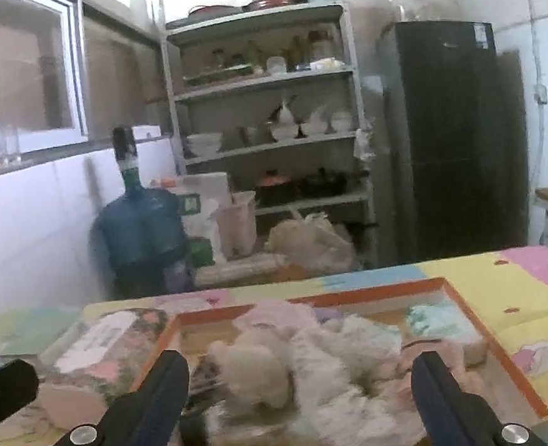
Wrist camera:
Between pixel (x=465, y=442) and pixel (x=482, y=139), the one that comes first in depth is pixel (x=465, y=442).
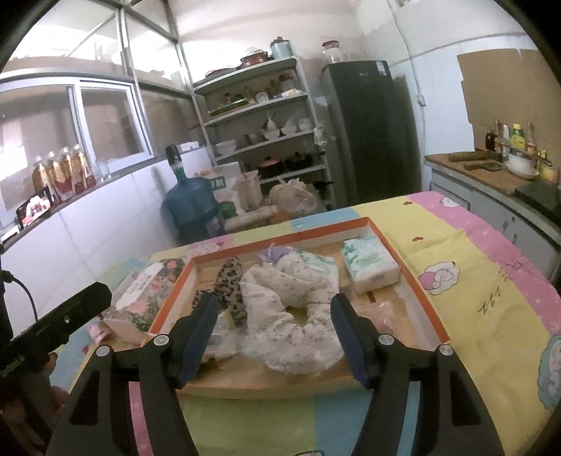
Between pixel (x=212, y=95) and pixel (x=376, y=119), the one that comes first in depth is pixel (x=376, y=119).
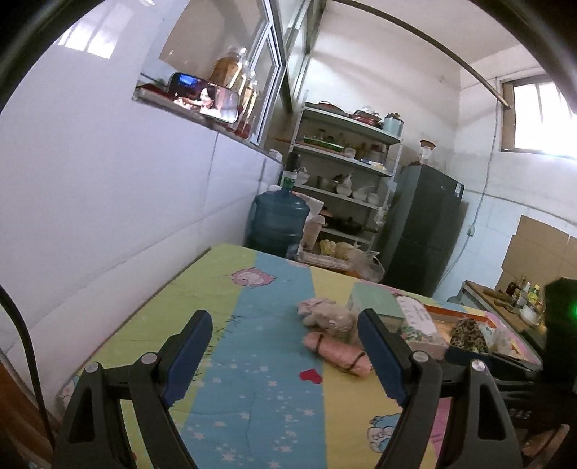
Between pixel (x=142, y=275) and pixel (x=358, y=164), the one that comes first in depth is pixel (x=142, y=275).
